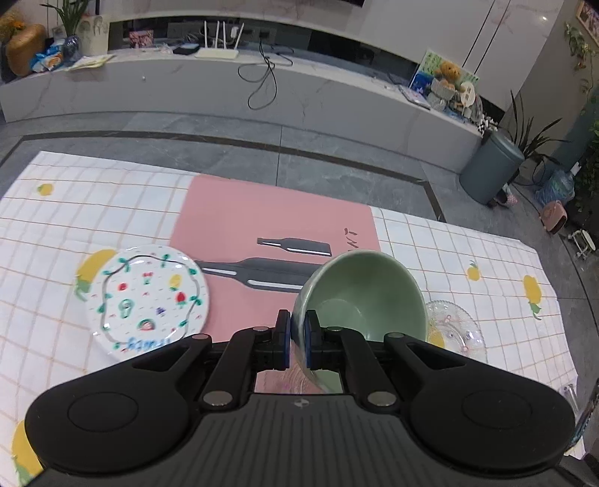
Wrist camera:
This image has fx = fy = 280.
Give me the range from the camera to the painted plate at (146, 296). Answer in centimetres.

Roughly 27.4 cm.

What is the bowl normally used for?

It is normally used for holding food.

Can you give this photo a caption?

A robot gripper reaches over a table set with a bowl and a decorated plate.

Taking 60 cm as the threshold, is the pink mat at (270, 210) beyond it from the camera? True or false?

false

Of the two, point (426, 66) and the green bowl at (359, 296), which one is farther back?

Point (426, 66), I'd say.

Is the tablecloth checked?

Yes, the tablecloth has a checked grid pattern.

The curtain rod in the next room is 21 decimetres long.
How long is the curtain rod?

21 decimetres

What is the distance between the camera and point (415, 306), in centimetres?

About 18.0 cm.

